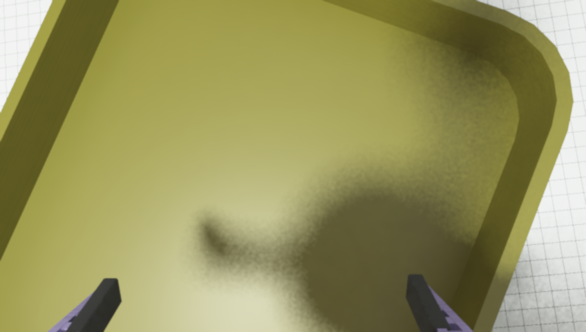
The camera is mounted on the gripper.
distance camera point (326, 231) ~220 mm.
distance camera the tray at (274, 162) ~227 mm.
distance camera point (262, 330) ~218 mm.
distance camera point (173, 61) ~238 mm.
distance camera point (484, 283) ~181 mm.
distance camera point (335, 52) ~229 mm.
